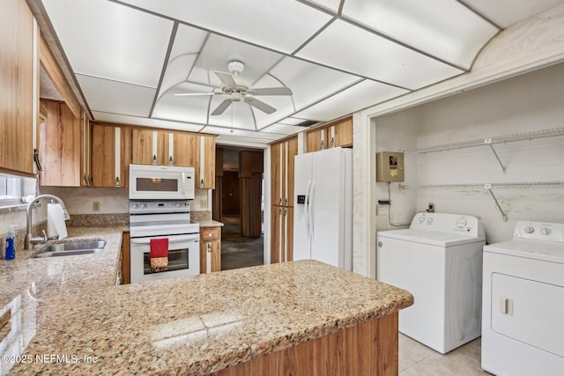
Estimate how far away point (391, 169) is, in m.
2.867
